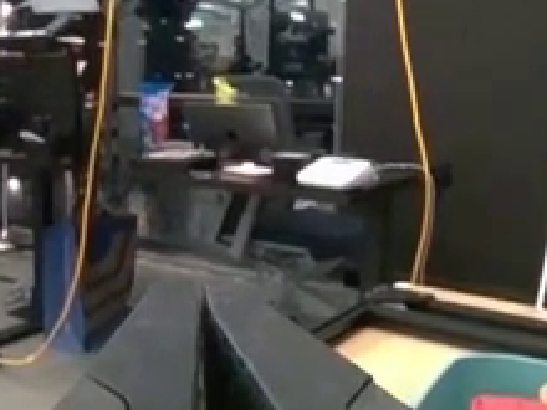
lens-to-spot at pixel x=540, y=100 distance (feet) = 9
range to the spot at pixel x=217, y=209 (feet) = 12
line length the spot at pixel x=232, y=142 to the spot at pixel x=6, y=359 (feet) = 4
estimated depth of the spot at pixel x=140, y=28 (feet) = 13
